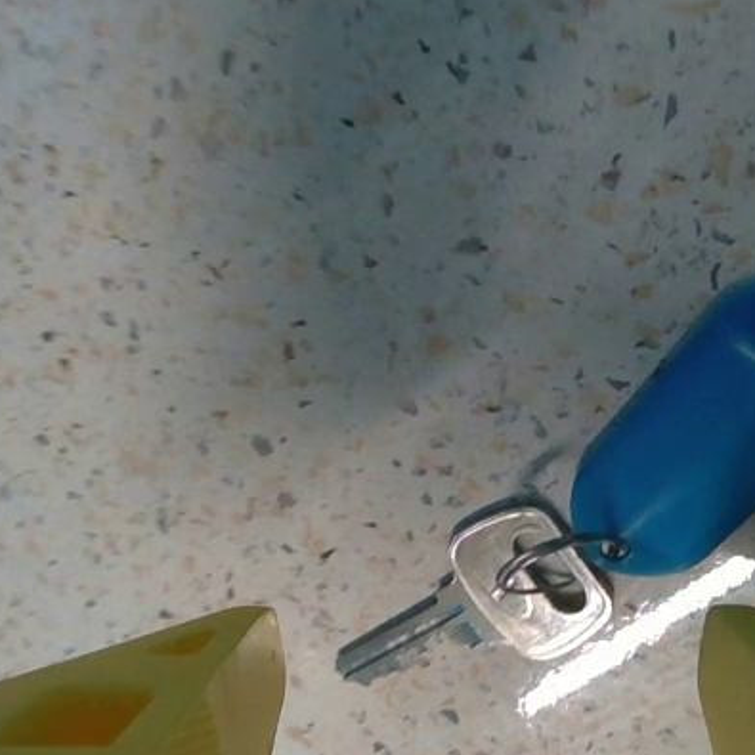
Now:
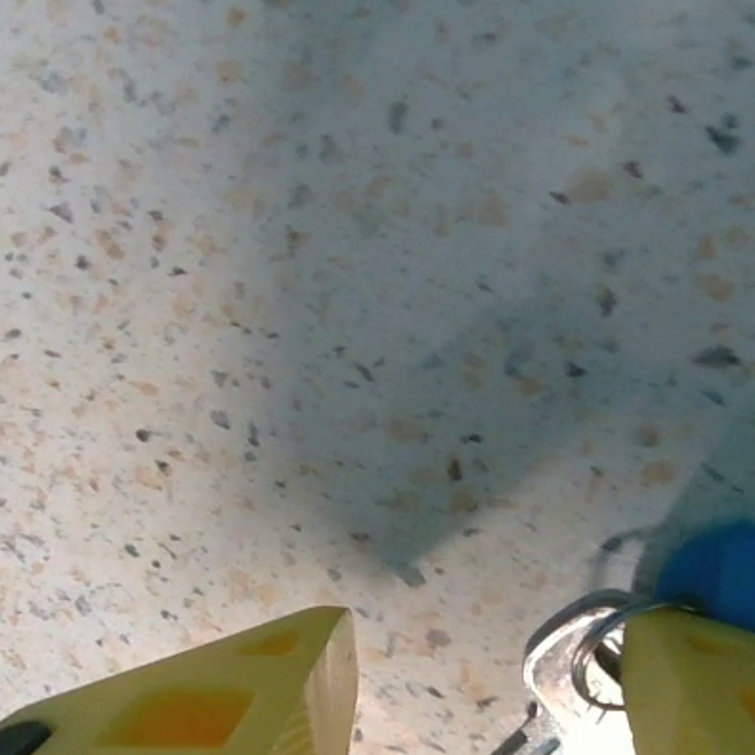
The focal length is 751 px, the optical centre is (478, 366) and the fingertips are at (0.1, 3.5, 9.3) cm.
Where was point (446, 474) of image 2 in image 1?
[281, 354]
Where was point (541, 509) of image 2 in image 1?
[355, 381]
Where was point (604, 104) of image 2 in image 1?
[373, 47]
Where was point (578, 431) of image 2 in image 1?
[376, 312]
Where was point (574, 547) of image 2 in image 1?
[382, 412]
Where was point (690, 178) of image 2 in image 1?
[439, 104]
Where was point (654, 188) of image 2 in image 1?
[414, 114]
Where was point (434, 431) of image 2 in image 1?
[270, 318]
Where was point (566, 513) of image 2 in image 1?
[374, 383]
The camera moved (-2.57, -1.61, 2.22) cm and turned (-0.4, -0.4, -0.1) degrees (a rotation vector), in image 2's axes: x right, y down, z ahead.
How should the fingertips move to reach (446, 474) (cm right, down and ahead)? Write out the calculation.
Same point in image 1: (281, 354)
Lens distortion: small
Without the rotation = (281, 354) rotated by (0.4, 0.4, 0.1) degrees = (287, 348)
Shift in x = 287 − 446 = -159 px
Pixels from centre = 287 − 478 = -191 px
Depth = (focal length × move right − pixels from centre × move ahead) / shift = (751 × (-2.57) − (-191) × 2.22) / (-159) = (-1930.07 − (-424.02)) / (-159) = -1506.05 / (-159) = 9.5 cm
Right of the camera = (x − centre x) × depth / focal length = (446 − 478) × 9.5 / 751 = -0.4 cm
Down from the camera = (y − centre y) × depth / focal length = (474 − 366) × 9.5 / 751 = 1.4 cm
Offset = (right, down, depth) − fingertips = (-0.4, 1.4, 9.5) − (0.1, 3.5, 9.3) = (-0.5, -2.1, 0.2) cm
Between the fingers? maybe
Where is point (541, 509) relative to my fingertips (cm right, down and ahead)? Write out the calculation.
Same point in image 1: (355, 381)
Lens distortion: small
Without the rotation = (355, 381) rotated by (0.4, 0.4, 0.1) degrees = (360, 376)
Shift in x = 360 − 541 = -181 px
Pixels from centre = 360 − 478 = -118 px
Depth = (focal length × move right − pixels from centre × move ahead) / shift = (751 × (-2.57) − (-118) × 2.22) / (-181) = (-1930.07 − (-261.96)) / (-181) = -1668.11 / (-181) = 9.2 cm
Right of the camera = (x − centre x) × depth / focal length = (541 − 478) × 9.2 / 751 = 0.8 cm
Down from the camera = (y − centre y) × depth / focal length = (509 − 366) × 9.2 / 751 = 1.8 cm
Offset = (right, down, depth) − fingertips = (0.8, 1.8, 9.2) − (0.1, 3.5, 9.3) = (0.7, -1.7, -0.1) cm
Between the fingers? maybe
